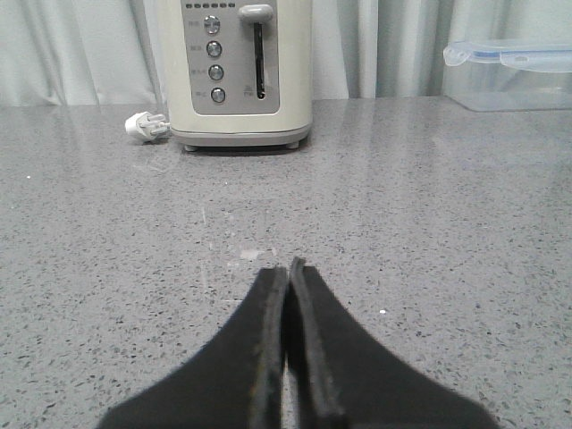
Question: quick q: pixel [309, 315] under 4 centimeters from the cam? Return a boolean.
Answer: False

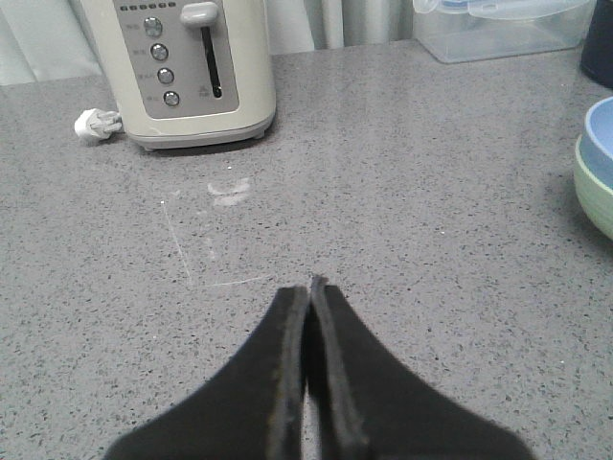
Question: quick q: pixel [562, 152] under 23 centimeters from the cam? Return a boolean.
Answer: False

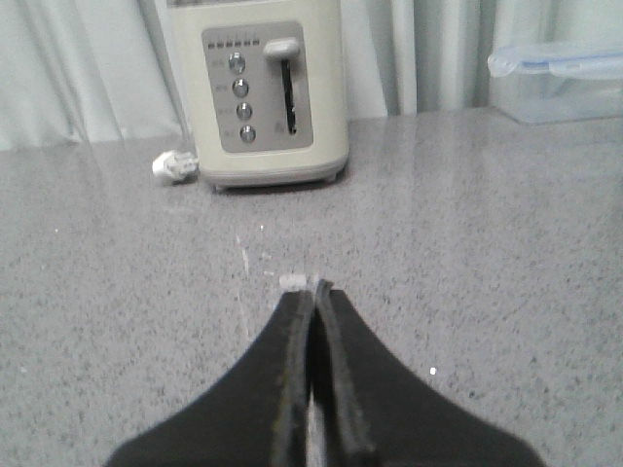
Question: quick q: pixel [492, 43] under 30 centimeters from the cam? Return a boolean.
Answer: False

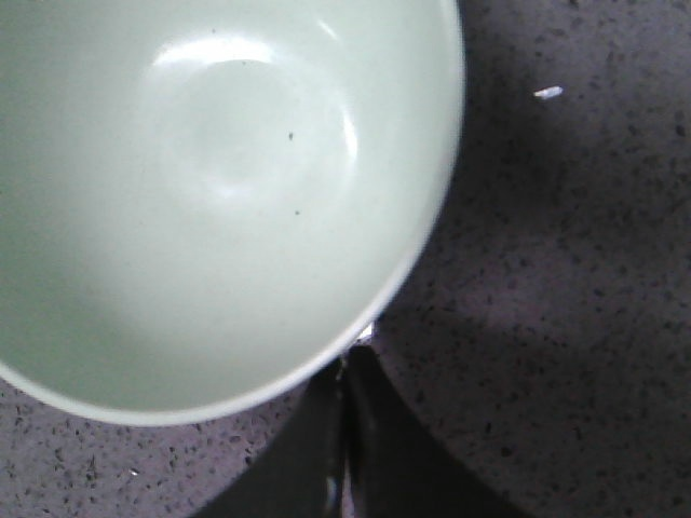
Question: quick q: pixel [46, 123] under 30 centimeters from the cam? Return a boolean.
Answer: True

